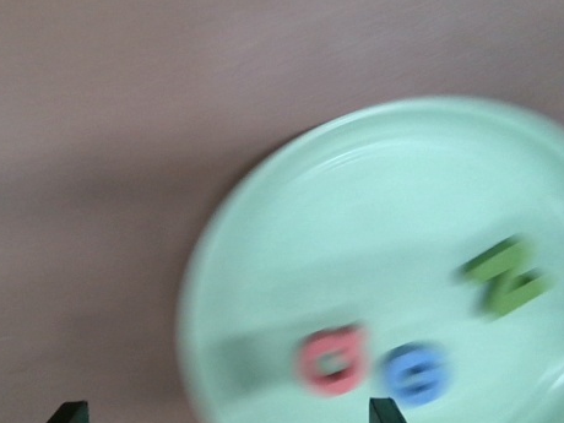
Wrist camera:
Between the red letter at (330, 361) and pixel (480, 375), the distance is 0.076 m.
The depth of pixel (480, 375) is 0.236 m.
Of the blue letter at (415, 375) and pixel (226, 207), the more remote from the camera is the blue letter at (415, 375).
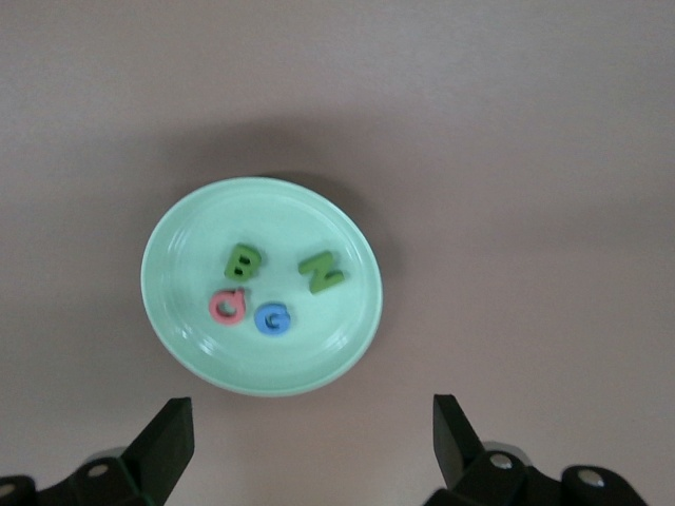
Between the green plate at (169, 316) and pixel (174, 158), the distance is 0.136 m.
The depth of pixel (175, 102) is 0.307 m.
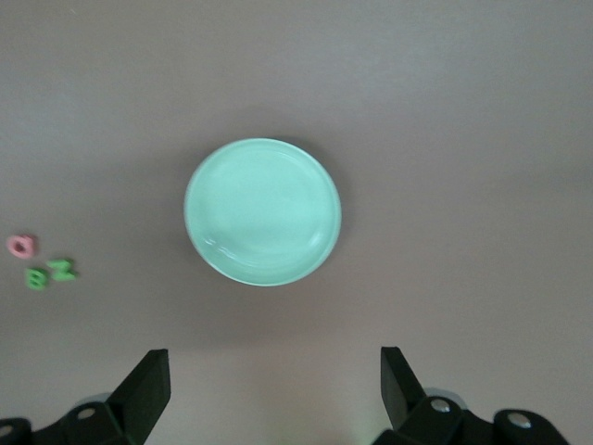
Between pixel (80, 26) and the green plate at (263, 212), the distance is 0.310 m.
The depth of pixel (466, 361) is 0.554 m.
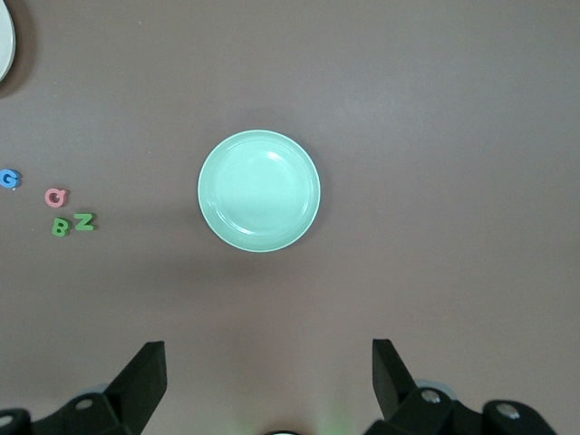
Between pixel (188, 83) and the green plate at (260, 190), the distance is 0.208 m.
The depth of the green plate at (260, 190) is 0.588 m.
